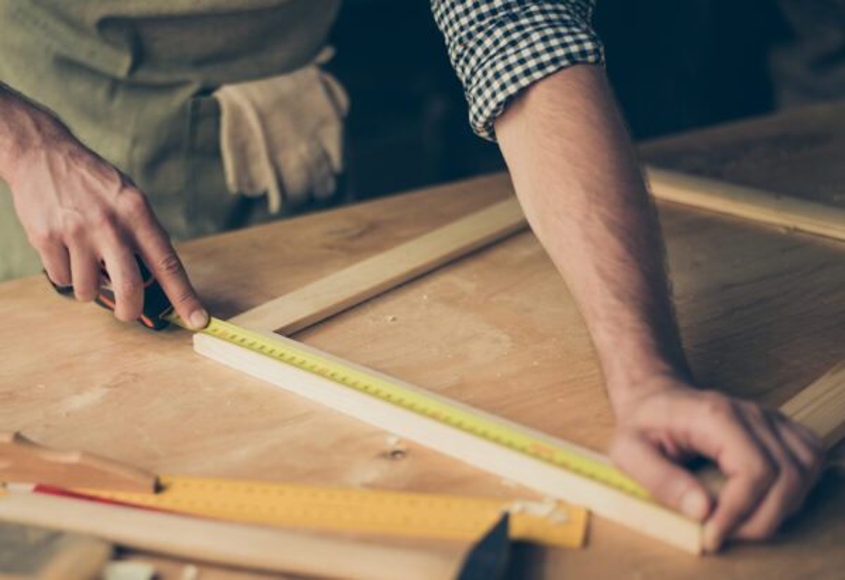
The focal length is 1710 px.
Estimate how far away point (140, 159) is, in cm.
162.2
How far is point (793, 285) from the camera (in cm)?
138.8
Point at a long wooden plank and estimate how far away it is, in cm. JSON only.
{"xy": [461, 444], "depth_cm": 115.1}
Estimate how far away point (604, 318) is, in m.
1.20
